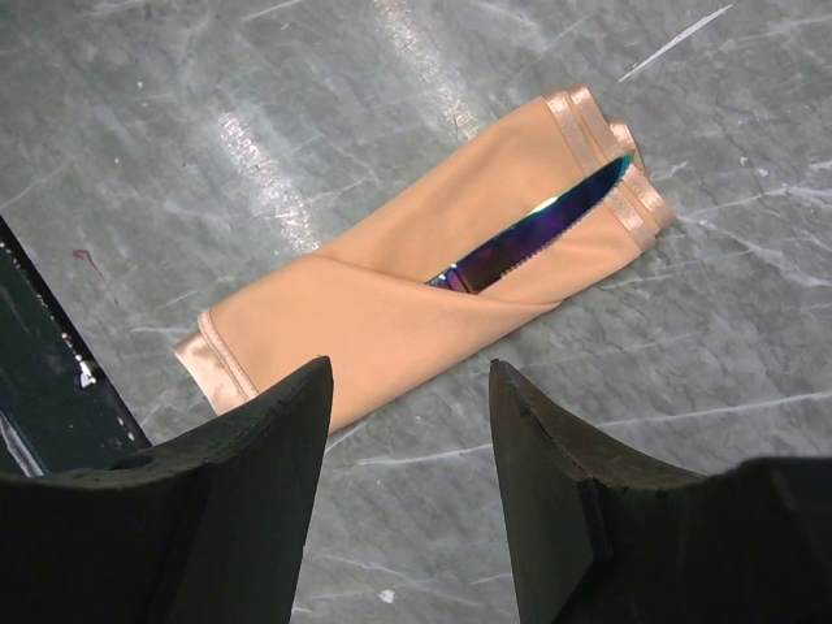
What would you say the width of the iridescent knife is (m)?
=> 0.018 meters.
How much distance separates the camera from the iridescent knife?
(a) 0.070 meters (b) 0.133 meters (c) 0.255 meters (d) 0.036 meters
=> c
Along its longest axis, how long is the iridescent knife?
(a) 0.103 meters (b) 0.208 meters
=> a
